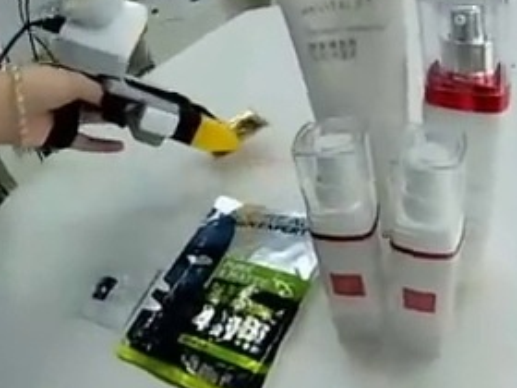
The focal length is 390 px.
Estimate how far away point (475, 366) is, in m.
0.188
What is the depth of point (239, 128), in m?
0.375
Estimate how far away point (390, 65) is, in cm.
16.0
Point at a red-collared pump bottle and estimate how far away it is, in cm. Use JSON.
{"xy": [329, 148], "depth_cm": 14.2}
